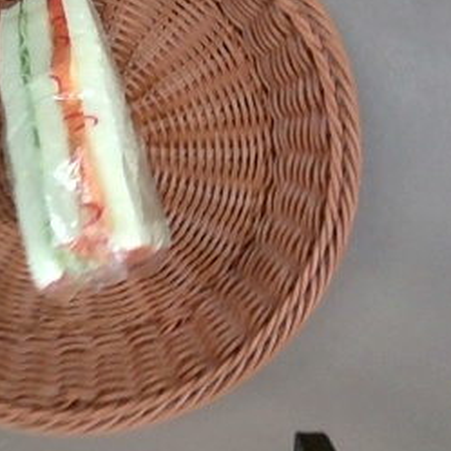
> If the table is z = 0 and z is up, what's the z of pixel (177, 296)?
0.018 metres
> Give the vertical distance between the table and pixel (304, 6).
0.042 metres
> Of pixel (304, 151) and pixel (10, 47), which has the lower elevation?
Pixel (304, 151)
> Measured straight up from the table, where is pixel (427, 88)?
0.000 metres
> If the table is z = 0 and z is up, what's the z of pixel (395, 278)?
0.000 metres
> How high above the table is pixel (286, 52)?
0.030 metres
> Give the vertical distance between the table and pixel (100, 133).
0.077 metres
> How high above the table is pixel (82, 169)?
0.083 metres
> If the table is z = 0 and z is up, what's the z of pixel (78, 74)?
0.067 metres
